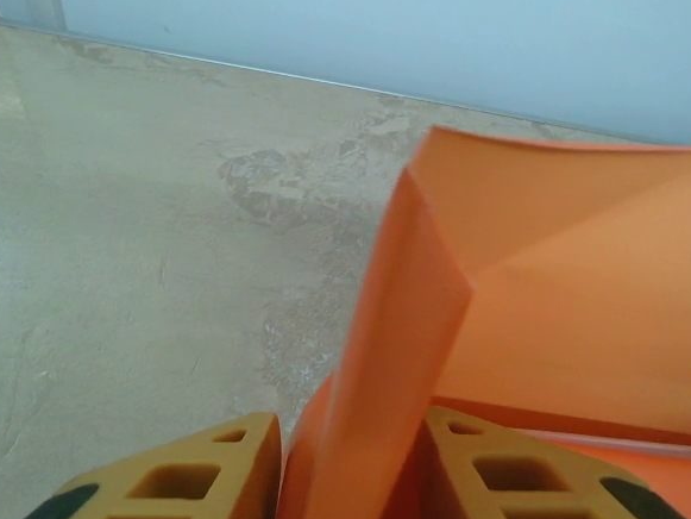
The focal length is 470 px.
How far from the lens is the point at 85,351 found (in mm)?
239

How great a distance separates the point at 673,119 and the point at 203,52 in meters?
0.592

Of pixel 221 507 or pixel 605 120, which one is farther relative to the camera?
pixel 605 120

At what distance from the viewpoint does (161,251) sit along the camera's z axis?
0.288 meters

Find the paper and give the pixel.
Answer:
[404,323]

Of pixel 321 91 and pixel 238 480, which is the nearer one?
pixel 238 480

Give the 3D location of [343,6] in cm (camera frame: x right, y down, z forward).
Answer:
(-0.2, -25.4, 46.4)

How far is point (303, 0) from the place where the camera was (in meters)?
0.458

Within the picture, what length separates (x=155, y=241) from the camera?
29.2cm

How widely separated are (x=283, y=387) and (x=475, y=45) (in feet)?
1.418

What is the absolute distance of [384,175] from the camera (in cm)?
38.5

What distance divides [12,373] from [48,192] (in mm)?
127

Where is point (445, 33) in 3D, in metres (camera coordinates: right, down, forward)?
(0.106, -0.240, 0.493)

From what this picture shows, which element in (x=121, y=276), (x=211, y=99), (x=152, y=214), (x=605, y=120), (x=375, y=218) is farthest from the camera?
(x=605, y=120)

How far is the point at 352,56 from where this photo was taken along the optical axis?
50.6cm

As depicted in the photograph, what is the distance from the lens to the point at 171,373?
0.796 feet

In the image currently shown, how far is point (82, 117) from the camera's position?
1.135 ft

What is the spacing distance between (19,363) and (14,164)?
5.89 inches
